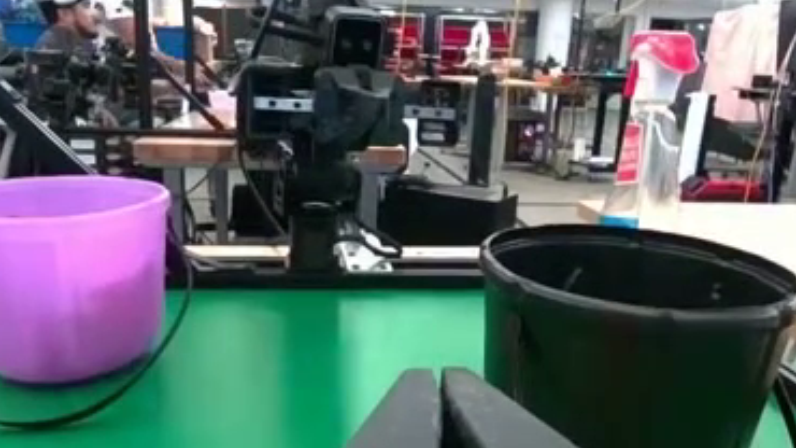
- hand lateral shift for the purple bucket @ (50, 240) (cm): 22.1 left
- the purple bucket @ (50, 240) along-axis offset from the fingertips (cm): 35.4
- lateral correction for the black bucket @ (644, 317) (cm): 11.9 right
